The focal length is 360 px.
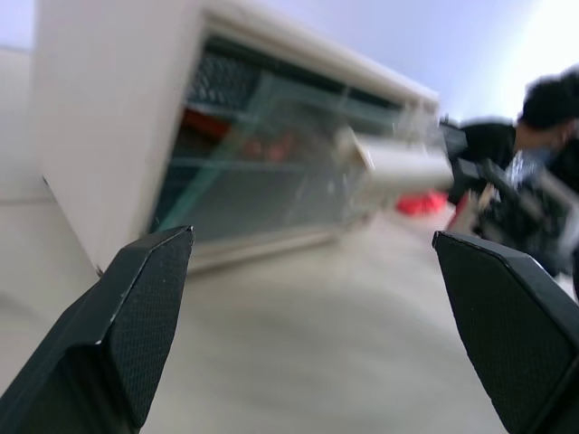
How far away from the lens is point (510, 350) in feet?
0.225

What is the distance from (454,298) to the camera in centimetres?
9.1

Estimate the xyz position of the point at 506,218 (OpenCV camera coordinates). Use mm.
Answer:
(175, 0, 287)

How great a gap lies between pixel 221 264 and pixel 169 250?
8.01 inches

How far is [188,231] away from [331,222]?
28.6 cm

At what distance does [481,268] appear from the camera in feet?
0.260

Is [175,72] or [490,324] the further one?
[175,72]

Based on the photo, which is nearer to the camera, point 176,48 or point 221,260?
point 176,48

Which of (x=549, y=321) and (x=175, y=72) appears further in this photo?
(x=175, y=72)

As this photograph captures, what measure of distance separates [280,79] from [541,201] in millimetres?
222

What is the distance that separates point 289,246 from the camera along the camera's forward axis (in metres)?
0.344

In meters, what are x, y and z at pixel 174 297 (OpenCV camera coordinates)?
(-0.027, 0.019, 0.084)

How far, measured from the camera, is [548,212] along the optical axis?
0.268m

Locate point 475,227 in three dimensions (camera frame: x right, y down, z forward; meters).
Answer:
(0.166, 0.008, 0.317)

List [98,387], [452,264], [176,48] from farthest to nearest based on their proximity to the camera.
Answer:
[176,48] > [452,264] > [98,387]

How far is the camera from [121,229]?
183 mm

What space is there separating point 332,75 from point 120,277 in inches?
7.75

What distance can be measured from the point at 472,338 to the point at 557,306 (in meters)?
0.023

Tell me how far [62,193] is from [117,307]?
235 millimetres

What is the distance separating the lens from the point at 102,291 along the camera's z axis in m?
0.063

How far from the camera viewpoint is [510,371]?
69 mm

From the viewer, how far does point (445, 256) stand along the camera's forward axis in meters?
0.096

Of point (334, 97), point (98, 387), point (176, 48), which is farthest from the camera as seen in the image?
point (334, 97)
